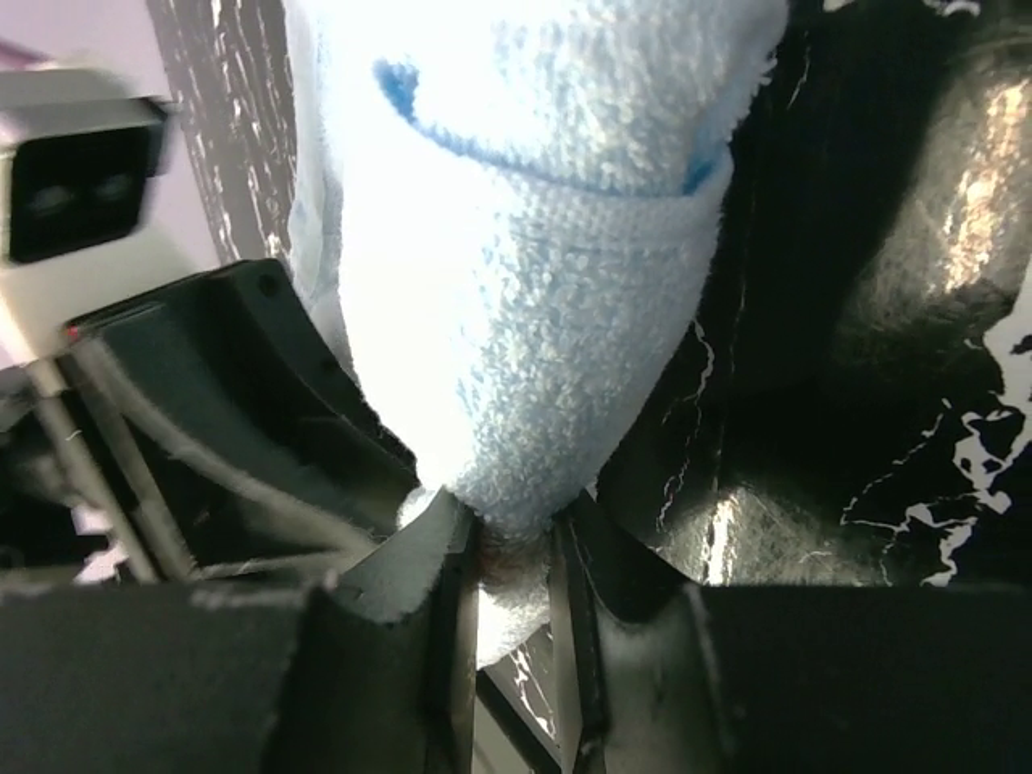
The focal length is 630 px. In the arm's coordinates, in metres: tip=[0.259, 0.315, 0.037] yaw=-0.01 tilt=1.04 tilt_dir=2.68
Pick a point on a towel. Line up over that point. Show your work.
Towel: pixel (513, 162)
Spot straight below the gripper: (602, 441)
Gap right in the picture ≈ 0.031 m (measured parallel to the ground, though from here the point appears left of the landing spot)
Gap up in the picture ≈ 0.075 m
Picture right, in the arm's axes = (cos(yaw), sin(yaw)) = (cos(-0.01), sin(-0.01)) = (1.000, -0.010)
Picture up, in the arm's axes = (-sin(yaw), cos(yaw)) = (0.010, 1.000)
Move = gap right × picture right + gap up × picture up = 0.031 × (1.000, -0.010) + 0.075 × (0.010, 1.000) = (0.032, 0.075) m
Goal = tip + move = (0.259, 0.315) + (0.032, 0.075) = (0.291, 0.390) m
Length of the move = √(0.032² + 0.075²) = 0.082 m
Lined up before the move (within 0.02 m)? 0.082 ≥ 0.02, so no
